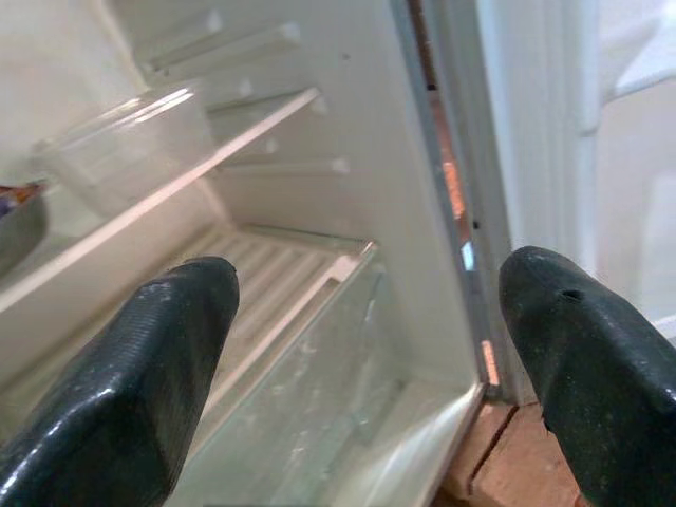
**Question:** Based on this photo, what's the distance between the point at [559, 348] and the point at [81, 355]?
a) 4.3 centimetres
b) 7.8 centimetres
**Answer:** b

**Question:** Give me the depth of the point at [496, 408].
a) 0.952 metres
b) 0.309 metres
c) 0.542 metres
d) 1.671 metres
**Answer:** c

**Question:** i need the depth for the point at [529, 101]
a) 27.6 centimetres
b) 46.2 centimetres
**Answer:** a

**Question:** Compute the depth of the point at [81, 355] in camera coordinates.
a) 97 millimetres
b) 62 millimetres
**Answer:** b

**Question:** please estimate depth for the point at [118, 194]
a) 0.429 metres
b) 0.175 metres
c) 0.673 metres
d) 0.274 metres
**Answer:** d

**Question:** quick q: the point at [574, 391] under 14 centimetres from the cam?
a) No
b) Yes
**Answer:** b

